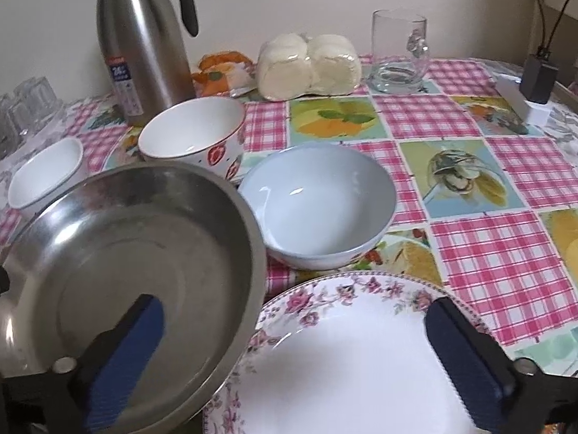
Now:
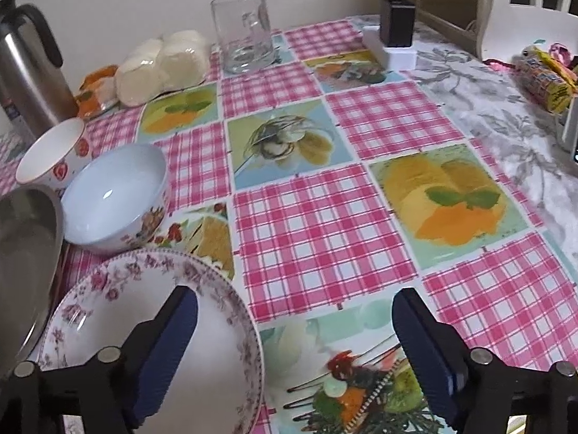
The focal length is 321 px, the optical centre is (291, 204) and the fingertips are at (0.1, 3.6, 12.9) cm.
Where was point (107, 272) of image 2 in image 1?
[312, 292]
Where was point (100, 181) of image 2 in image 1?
[287, 178]
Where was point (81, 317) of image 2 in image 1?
[262, 345]
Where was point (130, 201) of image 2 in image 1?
[331, 208]
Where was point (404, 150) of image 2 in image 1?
[559, 204]
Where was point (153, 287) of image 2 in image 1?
[365, 314]
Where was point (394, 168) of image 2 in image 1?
[556, 220]
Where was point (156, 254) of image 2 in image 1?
[382, 278]
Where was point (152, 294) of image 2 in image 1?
[362, 322]
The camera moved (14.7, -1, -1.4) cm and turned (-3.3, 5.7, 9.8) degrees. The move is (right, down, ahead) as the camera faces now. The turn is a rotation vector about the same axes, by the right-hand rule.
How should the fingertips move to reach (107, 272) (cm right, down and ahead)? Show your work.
Match in image 1: (312, 292)
Lens distortion: too large to triangulate
Depth by eye ≈ 21.9 cm
Right of the camera ≈ -14.6 cm
Down from the camera ≈ 5.4 cm
Offset = (right, down, depth) − fingertips = (-14.6, 5.4, 21.9) − (0.1, 3.6, 12.9) = (-14.7, 1.8, 9.0) cm
Would the fingertips close on that exact spot? no
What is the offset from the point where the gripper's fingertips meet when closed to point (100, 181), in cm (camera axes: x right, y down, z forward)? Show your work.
Match in image 1: (287, 178)
Lens distortion: too large to triangulate
Depth by eye ≈ 27.2 cm
Right of the camera ≈ -18.6 cm
Down from the camera ≈ -2.2 cm
Offset = (right, down, depth) − fingertips = (-18.6, -2.2, 27.2) − (0.1, 3.6, 12.9) = (-18.7, -5.8, 14.3) cm
Would the fingertips close on that exact spot? no
